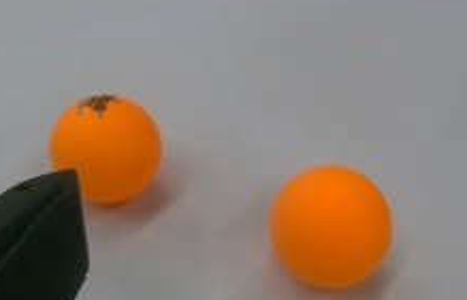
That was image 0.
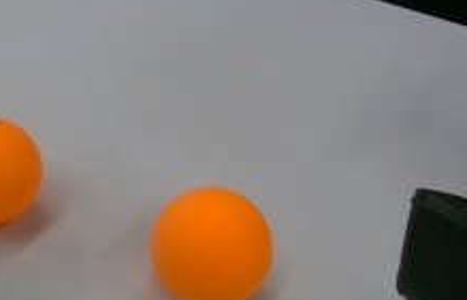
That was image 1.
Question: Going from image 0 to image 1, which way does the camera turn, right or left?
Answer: Right

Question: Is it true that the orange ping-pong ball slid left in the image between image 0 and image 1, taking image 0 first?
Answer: Yes

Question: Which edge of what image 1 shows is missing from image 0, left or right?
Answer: Right

